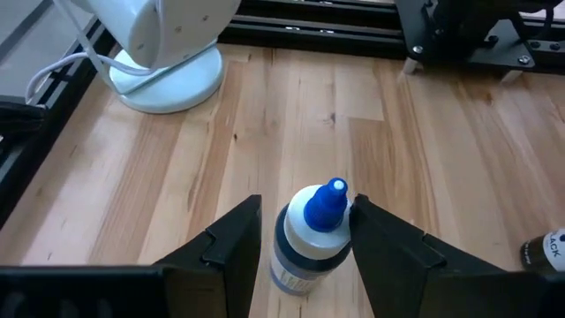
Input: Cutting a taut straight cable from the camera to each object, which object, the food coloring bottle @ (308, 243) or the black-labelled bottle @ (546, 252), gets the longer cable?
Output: the black-labelled bottle
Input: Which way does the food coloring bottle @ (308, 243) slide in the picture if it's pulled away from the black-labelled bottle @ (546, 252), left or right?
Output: left
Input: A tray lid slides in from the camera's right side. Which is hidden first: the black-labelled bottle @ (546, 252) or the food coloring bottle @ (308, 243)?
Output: the black-labelled bottle
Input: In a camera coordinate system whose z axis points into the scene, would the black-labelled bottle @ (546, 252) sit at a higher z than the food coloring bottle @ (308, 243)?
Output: yes
